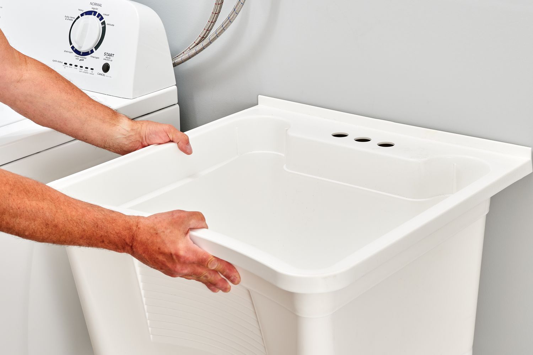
What does the round cycle selector dial measure across?
A. 0.08 m
B. 0.04 m
C. 0.17 m
D. 0.38 m
A. 0.08 m
If I'm looking through this camera, how far away is the sink basin interior at column 286, row 183?
A. 1.35 m
B. 0.75 m
C. 2.44 m
D. 4.40 m
A. 1.35 m
The round cycle selector dial — depth?
A. 0.76 m
B. 1.45 m
B. 1.45 m
